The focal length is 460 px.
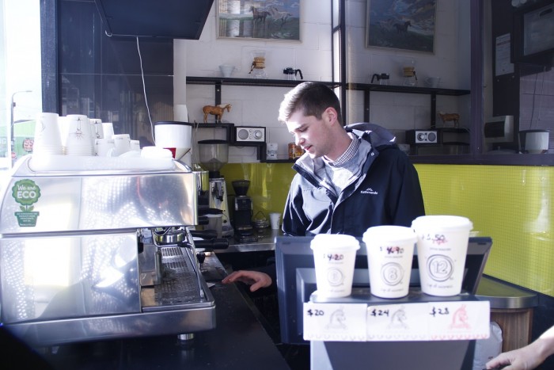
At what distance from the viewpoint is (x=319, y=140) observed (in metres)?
1.91

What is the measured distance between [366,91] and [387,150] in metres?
2.39

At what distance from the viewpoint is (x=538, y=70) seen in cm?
255

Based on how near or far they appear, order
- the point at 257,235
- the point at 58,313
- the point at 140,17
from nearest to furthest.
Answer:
the point at 58,313
the point at 140,17
the point at 257,235

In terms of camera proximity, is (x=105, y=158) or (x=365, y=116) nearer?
(x=105, y=158)

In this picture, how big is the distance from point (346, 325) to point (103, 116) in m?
2.67

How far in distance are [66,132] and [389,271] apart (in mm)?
1097

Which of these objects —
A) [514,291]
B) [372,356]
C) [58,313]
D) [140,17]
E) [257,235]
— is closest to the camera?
[372,356]

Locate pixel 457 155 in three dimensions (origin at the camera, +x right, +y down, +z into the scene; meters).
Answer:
(1.02, -0.17, 2.59)

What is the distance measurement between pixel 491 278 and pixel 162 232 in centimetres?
174

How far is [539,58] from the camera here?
8.31ft

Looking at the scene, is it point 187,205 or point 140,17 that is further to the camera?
point 140,17

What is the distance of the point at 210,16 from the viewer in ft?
13.2

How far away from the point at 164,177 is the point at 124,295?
0.33 metres

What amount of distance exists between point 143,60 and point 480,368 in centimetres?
269

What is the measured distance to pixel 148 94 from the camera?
10.3 feet

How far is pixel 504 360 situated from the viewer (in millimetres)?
1376

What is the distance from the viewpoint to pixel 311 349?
84cm

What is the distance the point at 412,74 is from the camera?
13.4ft

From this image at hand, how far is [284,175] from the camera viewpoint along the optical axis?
13.9 ft

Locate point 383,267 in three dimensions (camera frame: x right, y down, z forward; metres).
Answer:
(0.18, 0.14, 0.77)

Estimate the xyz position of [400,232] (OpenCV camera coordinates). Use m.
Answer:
(0.20, 0.08, 0.76)

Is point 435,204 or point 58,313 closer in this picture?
point 58,313
